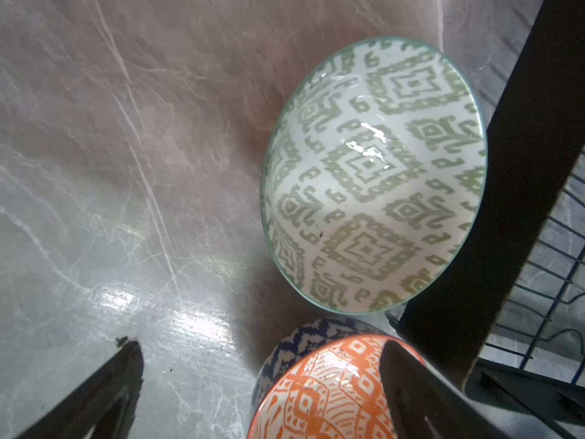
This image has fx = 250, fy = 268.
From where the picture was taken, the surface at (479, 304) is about 16.0 cm away.
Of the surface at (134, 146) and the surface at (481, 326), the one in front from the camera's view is the surface at (134, 146).
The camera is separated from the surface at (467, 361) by 16.1 cm.
